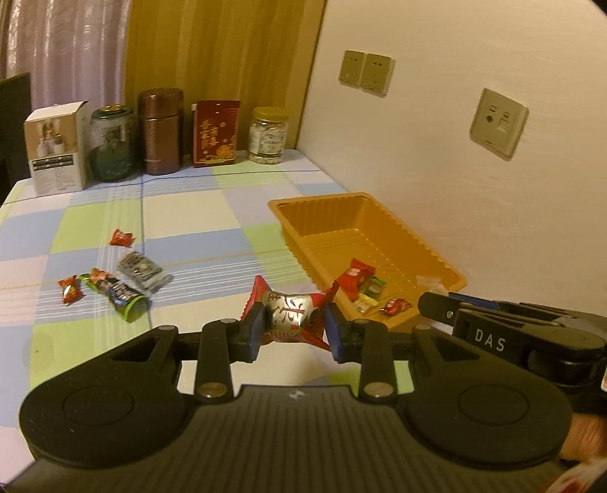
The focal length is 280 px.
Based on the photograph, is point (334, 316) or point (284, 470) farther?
point (334, 316)

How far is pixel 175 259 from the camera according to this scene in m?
0.400

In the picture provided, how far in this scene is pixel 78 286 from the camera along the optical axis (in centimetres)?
30.6

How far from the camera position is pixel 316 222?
0.498 m

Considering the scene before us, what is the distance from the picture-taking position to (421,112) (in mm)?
447

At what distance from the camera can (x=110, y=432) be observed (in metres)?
0.039

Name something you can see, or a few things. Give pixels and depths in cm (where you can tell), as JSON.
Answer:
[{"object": "glass jar", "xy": [112, 144]}, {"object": "white box", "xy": [57, 148]}, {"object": "brown canister", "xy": [161, 131], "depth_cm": 54.7}, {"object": "plastic jar", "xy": [268, 137], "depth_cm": 68.0}, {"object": "red box", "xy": [216, 133], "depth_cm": 61.7}, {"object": "orange tray", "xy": [300, 224]}]

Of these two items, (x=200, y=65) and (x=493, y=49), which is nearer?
(x=493, y=49)

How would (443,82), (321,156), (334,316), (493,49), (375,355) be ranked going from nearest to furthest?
(375,355)
(334,316)
(493,49)
(443,82)
(321,156)

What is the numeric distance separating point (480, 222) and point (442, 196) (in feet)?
0.280

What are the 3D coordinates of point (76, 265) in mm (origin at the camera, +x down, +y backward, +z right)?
(40, -340, -336)

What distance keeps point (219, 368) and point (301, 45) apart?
81.1cm

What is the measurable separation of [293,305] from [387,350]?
0.076 meters

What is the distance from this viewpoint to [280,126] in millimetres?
679

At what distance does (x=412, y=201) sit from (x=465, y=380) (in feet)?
1.633

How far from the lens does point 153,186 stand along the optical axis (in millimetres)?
556

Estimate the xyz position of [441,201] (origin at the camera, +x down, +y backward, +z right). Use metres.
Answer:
(-0.066, -0.449, 0.258)

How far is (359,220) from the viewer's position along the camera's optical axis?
0.537m
